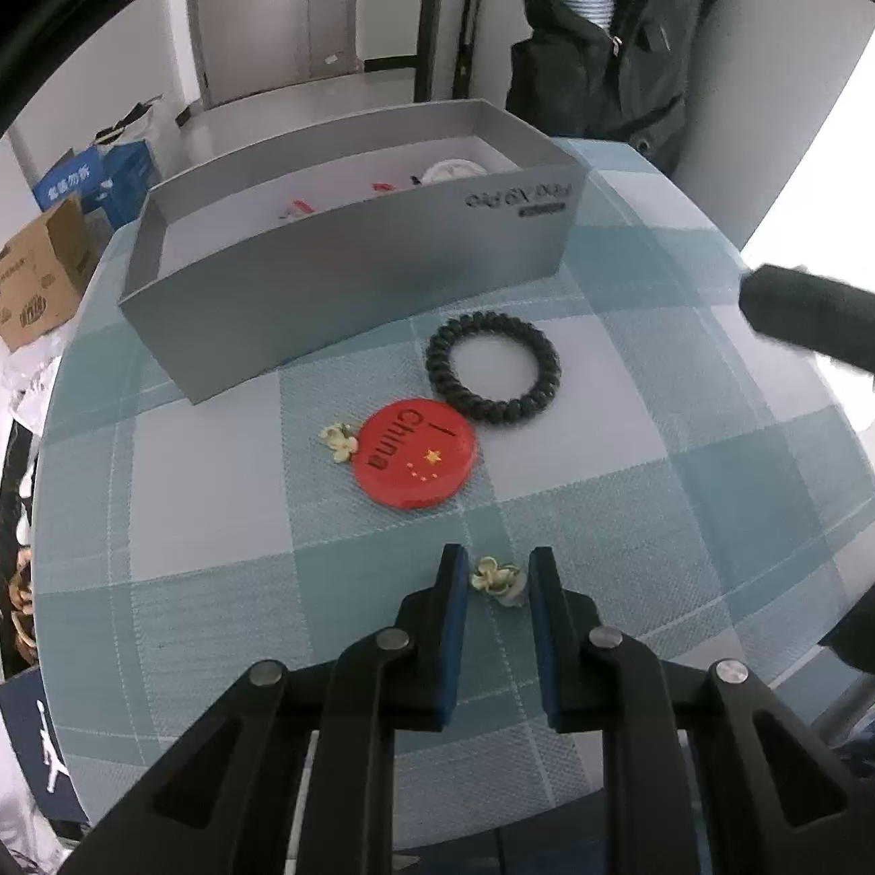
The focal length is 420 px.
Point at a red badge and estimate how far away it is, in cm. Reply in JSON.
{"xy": [414, 457], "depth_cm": 13.5}
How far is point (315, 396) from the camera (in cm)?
14.7
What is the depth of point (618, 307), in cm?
18.5
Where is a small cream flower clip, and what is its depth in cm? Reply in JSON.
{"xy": [336, 435], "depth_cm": 13.6}
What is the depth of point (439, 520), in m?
0.133
